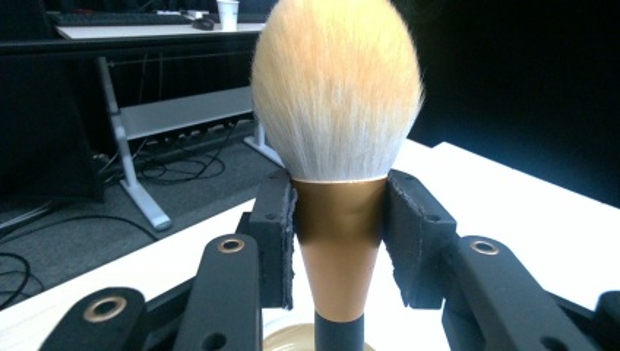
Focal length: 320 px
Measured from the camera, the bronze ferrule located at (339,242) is 0.1 m away.
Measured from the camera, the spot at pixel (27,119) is 1.1 m away.
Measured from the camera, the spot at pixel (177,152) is 1.9 m away.
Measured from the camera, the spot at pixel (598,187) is 0.5 m away.
